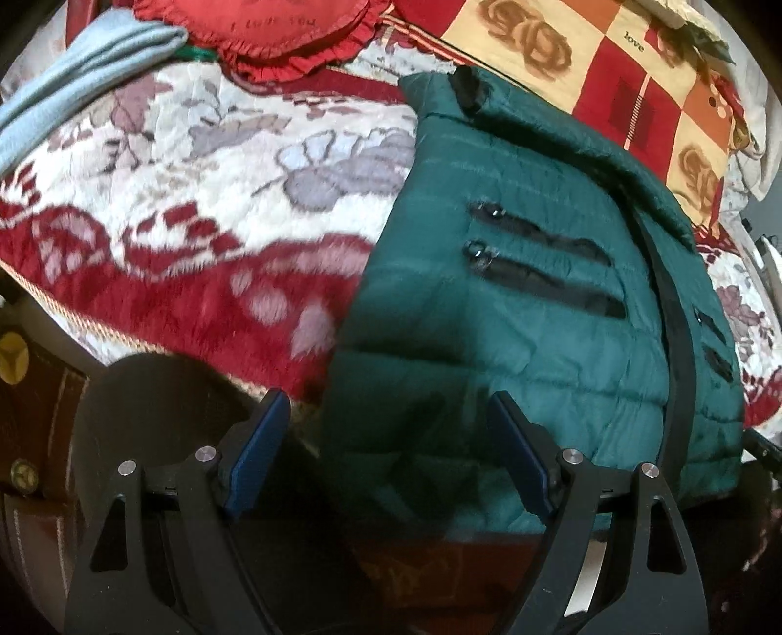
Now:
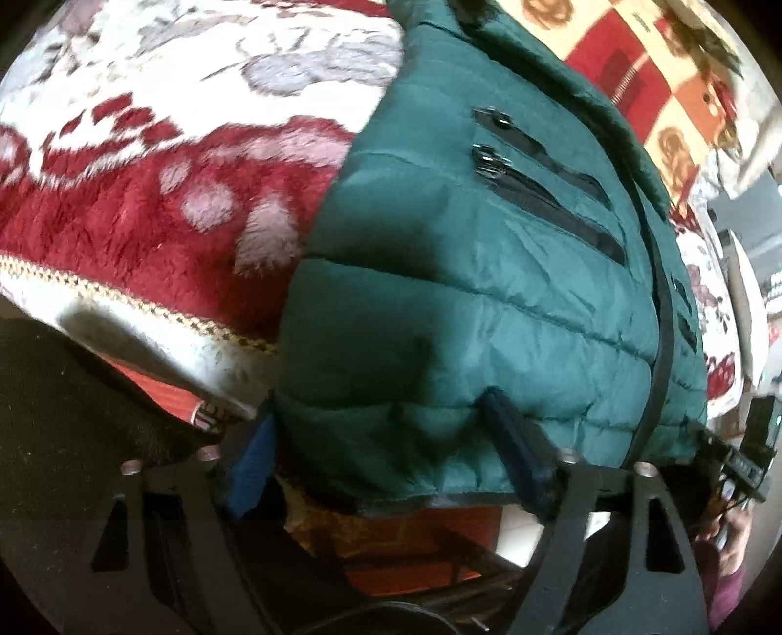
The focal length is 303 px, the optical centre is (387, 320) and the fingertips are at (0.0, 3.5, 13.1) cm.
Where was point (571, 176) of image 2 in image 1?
[565, 244]
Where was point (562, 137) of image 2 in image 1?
[560, 204]
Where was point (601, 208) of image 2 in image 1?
[598, 267]
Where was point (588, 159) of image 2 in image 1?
[589, 219]
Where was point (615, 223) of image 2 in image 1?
[613, 278]
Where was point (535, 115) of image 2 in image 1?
[532, 190]
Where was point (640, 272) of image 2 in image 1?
[642, 320]
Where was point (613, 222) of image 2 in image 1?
[611, 277]
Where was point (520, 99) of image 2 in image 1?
[517, 178]
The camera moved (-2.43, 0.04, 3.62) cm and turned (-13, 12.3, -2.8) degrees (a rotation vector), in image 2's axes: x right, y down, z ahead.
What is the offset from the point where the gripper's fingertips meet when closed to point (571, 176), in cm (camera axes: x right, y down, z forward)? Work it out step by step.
In image 1: (565, 244)
Lens distortion: too large to triangulate
Estimated depth ~ 13.6 cm
Right of the camera ~ 10.6 cm
Down from the camera ~ -8.3 cm
From the fingertips = (right, down, depth) - fingertips = (10.6, -8.3, 13.6) - (0.0, 3.5, 13.1) = (10.6, -11.8, 0.5) cm
Would closing now pinch that exact spot? no
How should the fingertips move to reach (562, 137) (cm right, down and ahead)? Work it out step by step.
In image 1: (560, 204)
Lens distortion: too large to triangulate
Estimated depth ~ 15.0 cm
Right of the camera ~ 11.8 cm
Down from the camera ~ -12.4 cm
From the fingertips = (right, down, depth) - fingertips = (11.8, -12.4, 15.0) - (0.0, 3.5, 13.1) = (11.8, -15.9, 1.9) cm
Would closing now pinch that exact spot? no
